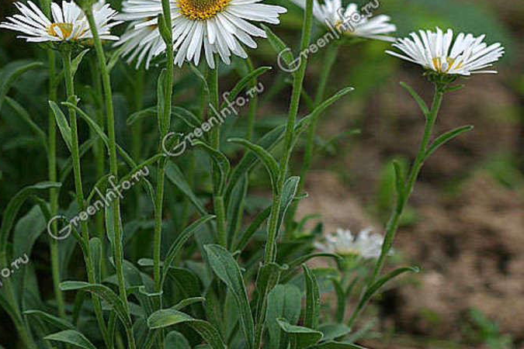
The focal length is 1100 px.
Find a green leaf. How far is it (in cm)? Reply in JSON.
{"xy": [182, 242], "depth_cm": 30.5}
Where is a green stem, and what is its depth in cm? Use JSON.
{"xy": [52, 145], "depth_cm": 33.3}
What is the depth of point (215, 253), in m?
0.303
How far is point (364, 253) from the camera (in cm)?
37.8
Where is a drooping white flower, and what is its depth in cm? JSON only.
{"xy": [216, 7], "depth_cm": 29.4}
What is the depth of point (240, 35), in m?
0.292
